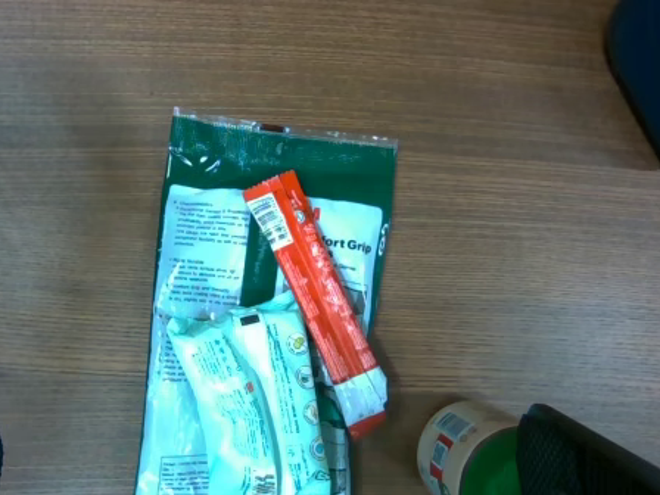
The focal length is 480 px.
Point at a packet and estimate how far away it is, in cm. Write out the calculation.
Location: (240, 351)
Opposite edges: (201, 421), (316, 395)
Size in pixels = sqrt((316 - 201)^2 + (421 - 395)^2) = 118 px
Real size: about 6.3 cm
Depth = focal length * real size / size in pixels = 480 * 6.3 / 118 = 25.6 cm
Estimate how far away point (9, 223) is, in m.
0.288
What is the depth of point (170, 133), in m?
0.297
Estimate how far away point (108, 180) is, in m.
0.293
